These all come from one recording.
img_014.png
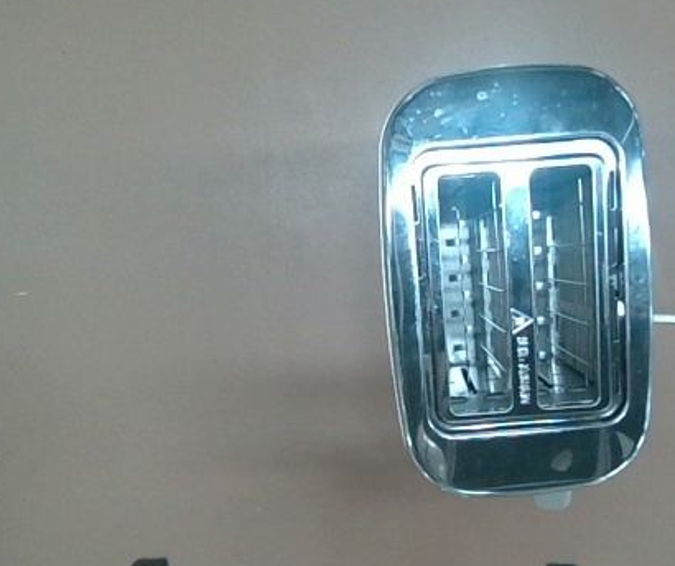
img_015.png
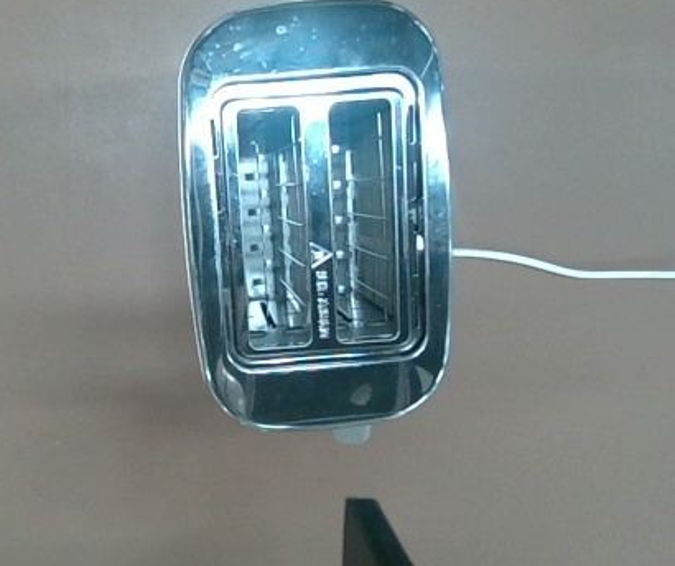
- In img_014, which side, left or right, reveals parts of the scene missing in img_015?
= left
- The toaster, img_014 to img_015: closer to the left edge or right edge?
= left edge
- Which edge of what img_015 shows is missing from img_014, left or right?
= right
